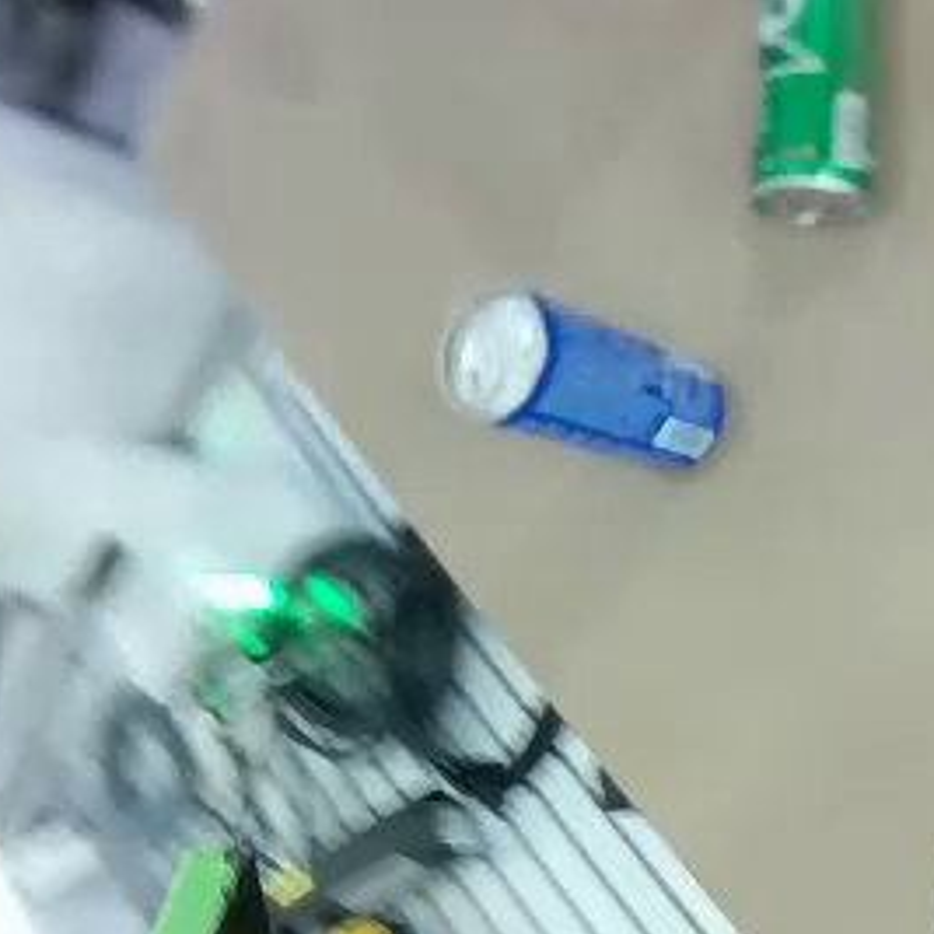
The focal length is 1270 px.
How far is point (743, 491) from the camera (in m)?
0.531
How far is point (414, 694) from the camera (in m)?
0.763
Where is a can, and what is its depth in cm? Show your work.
Pixel: (536, 369)
Edges: (561, 438), (607, 325)
Apparent size = √((607 − 561)² + (438 − 325)²) = 122 px
True size ≈ 4.6 cm
Depth = focal length × true size / apparent size = 1270 × 4.6 / 122 = 47.9 cm
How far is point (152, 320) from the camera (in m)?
1.686
